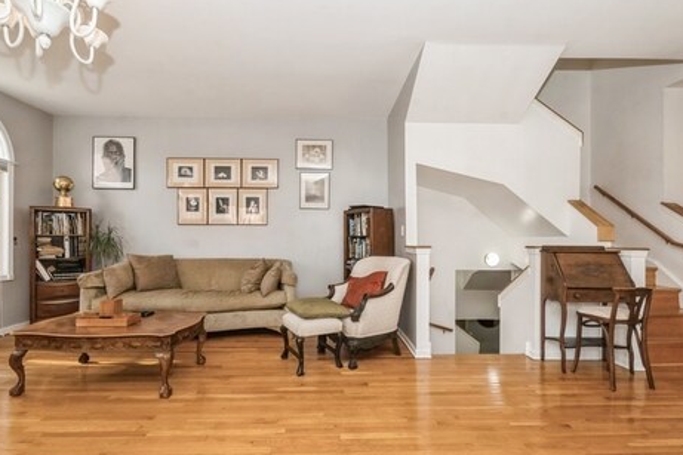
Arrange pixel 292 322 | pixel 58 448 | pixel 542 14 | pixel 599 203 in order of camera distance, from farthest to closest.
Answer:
pixel 599 203 > pixel 292 322 > pixel 542 14 > pixel 58 448

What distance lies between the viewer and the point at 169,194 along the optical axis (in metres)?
5.91

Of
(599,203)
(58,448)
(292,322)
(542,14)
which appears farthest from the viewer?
(599,203)

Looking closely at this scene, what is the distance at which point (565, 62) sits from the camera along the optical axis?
5491 millimetres

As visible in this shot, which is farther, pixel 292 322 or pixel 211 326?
pixel 211 326

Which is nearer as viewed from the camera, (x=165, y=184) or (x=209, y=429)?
(x=209, y=429)

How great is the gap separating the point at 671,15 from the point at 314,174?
400 cm

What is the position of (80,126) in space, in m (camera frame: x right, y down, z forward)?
(-3.54, -1.36, 5.86)

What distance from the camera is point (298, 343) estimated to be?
3.69 m

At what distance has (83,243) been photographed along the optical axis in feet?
18.1

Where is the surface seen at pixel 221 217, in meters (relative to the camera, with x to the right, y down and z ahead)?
(-1.65, -0.14, 5.93)

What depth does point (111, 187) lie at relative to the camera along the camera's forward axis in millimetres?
5850

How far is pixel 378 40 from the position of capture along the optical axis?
362cm

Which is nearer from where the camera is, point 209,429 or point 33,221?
point 209,429

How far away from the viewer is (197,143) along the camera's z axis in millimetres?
5954

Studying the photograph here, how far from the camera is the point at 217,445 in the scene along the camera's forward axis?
237 centimetres

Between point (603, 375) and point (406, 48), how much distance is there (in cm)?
323

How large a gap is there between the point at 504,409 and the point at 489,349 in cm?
384

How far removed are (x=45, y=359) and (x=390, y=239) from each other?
12.2 feet

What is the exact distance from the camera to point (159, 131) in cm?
593

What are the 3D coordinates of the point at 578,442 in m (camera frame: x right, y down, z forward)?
(1.34, 1.22, 2.44)

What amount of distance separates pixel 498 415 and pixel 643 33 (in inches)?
126

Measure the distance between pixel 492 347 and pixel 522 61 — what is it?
420 centimetres
